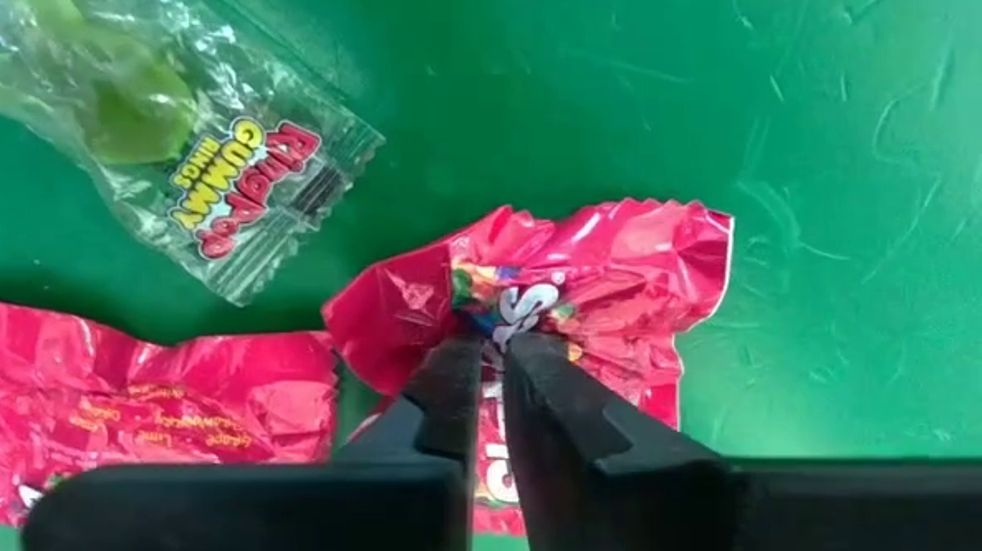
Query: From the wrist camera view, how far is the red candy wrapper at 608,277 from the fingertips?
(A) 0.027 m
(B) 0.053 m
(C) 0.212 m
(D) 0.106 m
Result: A
